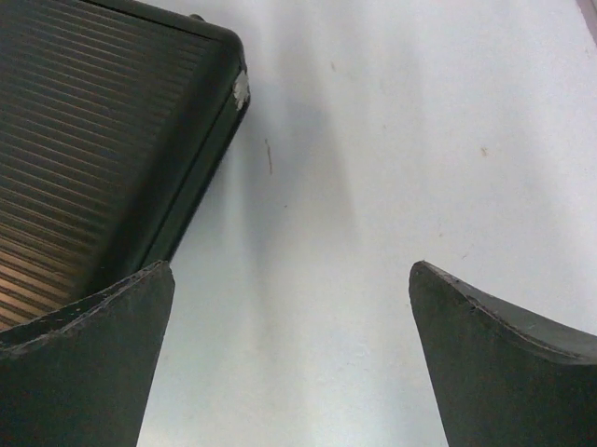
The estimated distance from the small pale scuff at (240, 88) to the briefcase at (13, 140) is 5 in.
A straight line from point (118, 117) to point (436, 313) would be 7 in long.
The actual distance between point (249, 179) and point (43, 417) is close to 8 in.
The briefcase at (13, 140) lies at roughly 7 in from the camera.
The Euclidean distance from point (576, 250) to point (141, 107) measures 10 in.
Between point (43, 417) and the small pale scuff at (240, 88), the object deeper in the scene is the small pale scuff at (240, 88).
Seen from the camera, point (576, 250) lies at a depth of 10 in.
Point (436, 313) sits 5 in from the camera.
